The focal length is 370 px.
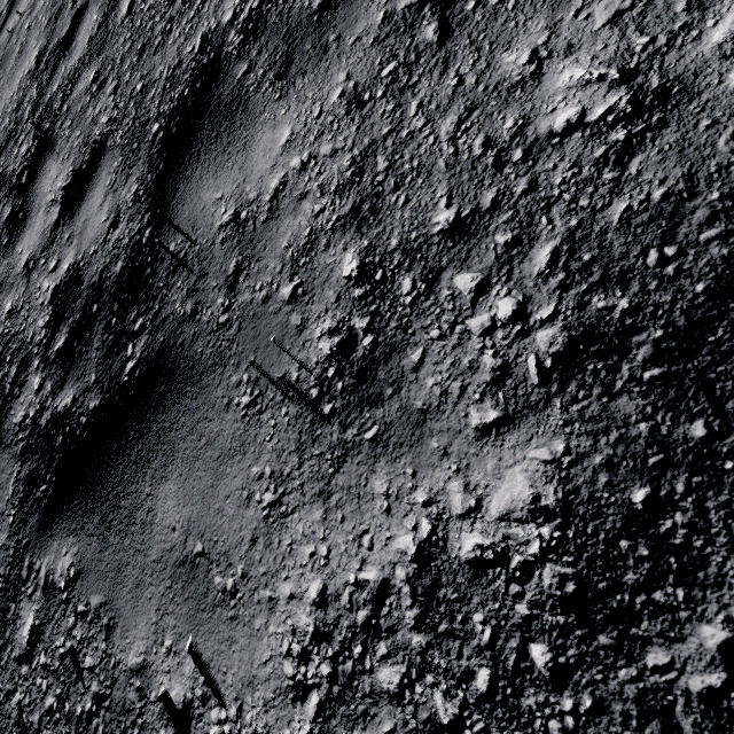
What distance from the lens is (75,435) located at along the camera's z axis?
1.96 m

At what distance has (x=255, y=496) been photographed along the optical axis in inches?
50.9

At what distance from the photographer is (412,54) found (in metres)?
1.32

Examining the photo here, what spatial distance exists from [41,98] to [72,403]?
326 centimetres

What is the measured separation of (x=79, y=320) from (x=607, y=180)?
264 centimetres

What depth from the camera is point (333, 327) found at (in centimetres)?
126

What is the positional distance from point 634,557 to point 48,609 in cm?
245

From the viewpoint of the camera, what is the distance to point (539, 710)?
0.80m

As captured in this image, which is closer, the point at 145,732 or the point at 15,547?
the point at 145,732

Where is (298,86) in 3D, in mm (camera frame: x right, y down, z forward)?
(-298, -1226, 1604)

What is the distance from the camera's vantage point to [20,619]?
1.88 m

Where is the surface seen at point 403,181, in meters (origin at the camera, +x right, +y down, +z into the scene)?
(0.12, -0.62, 1.23)

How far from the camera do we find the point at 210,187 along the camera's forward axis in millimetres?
1791

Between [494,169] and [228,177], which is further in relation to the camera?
[228,177]

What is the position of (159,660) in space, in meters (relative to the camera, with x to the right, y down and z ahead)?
(-0.77, 1.09, 1.36)

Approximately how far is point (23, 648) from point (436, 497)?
230cm

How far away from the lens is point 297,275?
1393mm

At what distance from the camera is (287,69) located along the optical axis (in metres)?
1.67

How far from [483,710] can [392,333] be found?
0.96m

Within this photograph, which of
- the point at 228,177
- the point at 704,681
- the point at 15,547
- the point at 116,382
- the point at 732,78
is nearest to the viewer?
the point at 704,681

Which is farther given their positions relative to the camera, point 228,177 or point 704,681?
point 228,177

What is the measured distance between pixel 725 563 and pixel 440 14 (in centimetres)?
177

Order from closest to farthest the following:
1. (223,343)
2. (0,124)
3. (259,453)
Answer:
(259,453)
(223,343)
(0,124)
